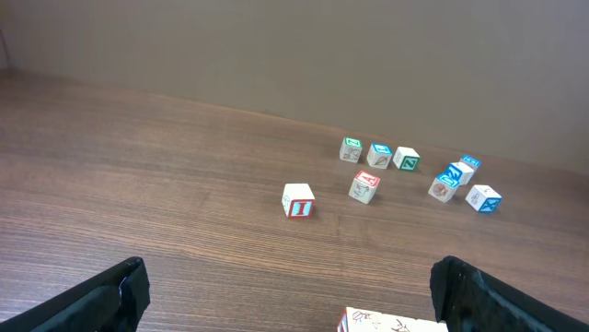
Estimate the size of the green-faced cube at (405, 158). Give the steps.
True span ≈ 4.3 cm
Endpoints: (393, 157), (418, 160)
Span in the image = √((418 − 393)² + (160 − 157)²) = 25 px
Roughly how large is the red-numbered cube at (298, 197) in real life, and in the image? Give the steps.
True span ≈ 4.1 cm
Endpoints: (298, 183), (298, 218)
Span in the image = 218 − 183 = 35 px
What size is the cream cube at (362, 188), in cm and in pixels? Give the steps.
True span ≈ 3.8 cm
Endpoints: (358, 199), (369, 174)
Span in the image = √((369 − 358)² + (199 − 174)²) = 27 px
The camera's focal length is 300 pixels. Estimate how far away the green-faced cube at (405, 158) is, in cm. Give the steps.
Distance from the camera = focal length × true span ÷ span in the image = 300 × 4.3 ÷ 25 = 51.6 cm
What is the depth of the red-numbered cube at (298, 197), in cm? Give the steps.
Distance from the camera = focal length × true span ÷ span in the image = 300 × 4.1 ÷ 35 = 35.1 cm
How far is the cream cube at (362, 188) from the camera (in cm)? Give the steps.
Distance from the camera = focal length × true span ÷ span in the image = 300 × 3.8 ÷ 27 = 42.2 cm
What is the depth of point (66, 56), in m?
0.572
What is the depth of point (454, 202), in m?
0.464
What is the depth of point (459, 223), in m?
0.419
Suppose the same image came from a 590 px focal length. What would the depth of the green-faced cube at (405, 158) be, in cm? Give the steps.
Distance from the camera = focal length × true span ÷ span in the image = 590 × 4.3 ÷ 25 = 101.5 cm
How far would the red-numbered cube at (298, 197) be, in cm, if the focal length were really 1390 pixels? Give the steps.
Distance from the camera = focal length × true span ÷ span in the image = 1390 × 4.1 ÷ 35 = 162.8 cm
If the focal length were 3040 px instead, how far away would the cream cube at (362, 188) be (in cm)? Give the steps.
Distance from the camera = focal length × true span ÷ span in the image = 3040 × 3.8 ÷ 27 = 427.9 cm
